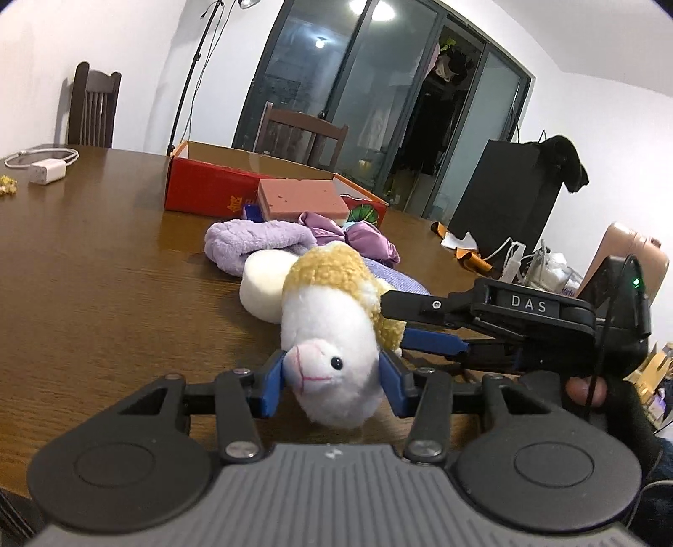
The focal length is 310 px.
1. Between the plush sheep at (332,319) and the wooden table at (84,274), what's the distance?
21 centimetres.
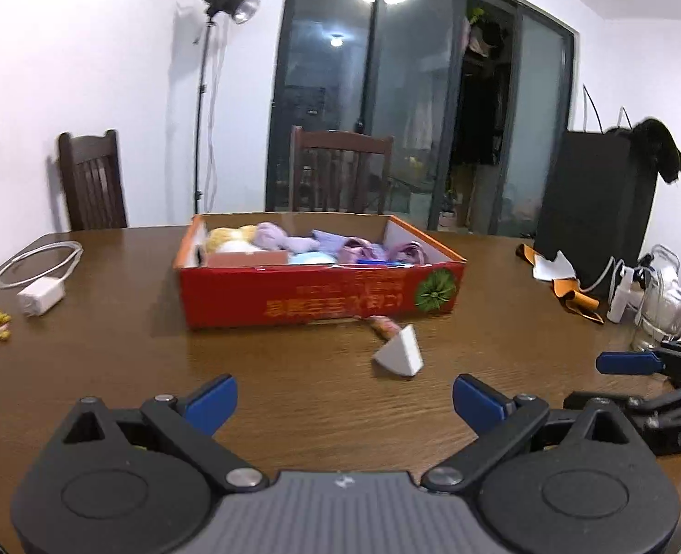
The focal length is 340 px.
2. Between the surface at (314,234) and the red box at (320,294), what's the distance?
19 centimetres.
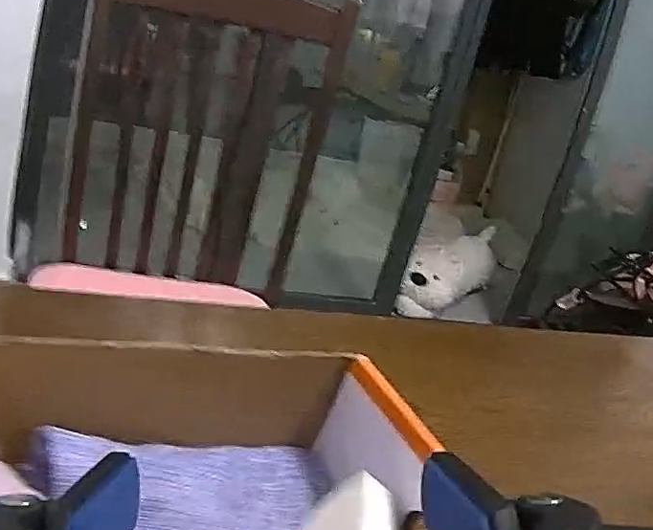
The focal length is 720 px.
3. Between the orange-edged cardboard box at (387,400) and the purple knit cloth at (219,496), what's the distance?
8 centimetres.
